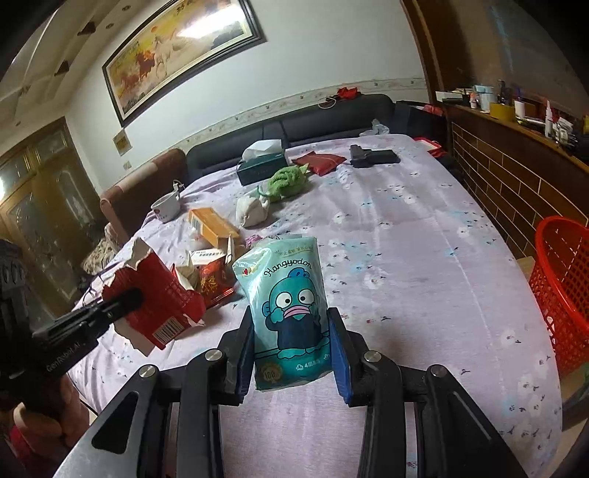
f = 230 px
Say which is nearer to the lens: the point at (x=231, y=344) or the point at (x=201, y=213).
the point at (x=231, y=344)
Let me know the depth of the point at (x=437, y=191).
roughly 32.3 cm
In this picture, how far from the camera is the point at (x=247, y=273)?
roughly 11.8 cm
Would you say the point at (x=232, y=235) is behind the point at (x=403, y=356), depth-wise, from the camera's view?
yes
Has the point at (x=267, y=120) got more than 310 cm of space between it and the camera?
no
